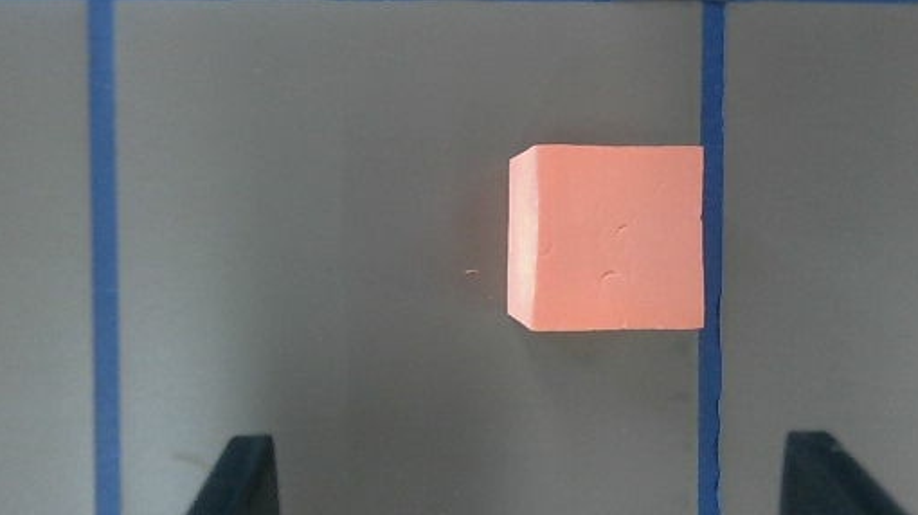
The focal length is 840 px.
Relative to the gripper, how far over to the left or right is the orange block at pixel (605, 238) (centimeters)?
right: 3.2
What forward distance along the approach axis separates the fingertips from the orange block at pixel (605, 238) (centimeters)?
12.6
